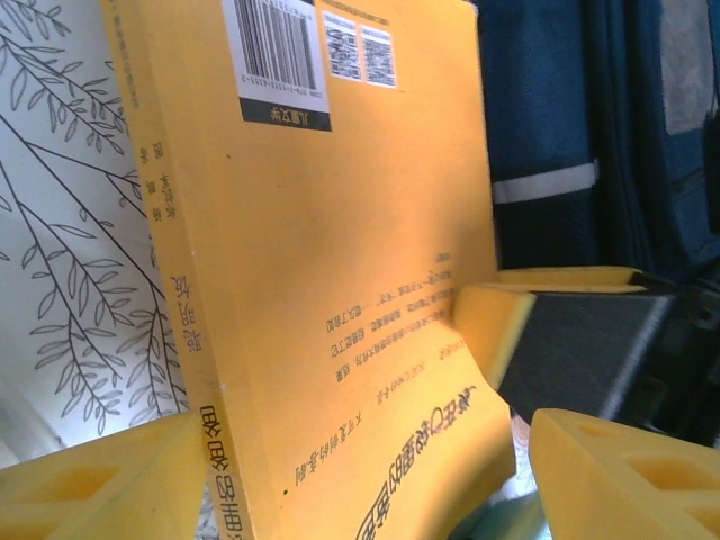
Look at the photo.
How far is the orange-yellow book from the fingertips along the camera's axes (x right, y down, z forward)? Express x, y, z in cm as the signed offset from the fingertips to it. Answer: (-1.7, -7.1, 2.4)
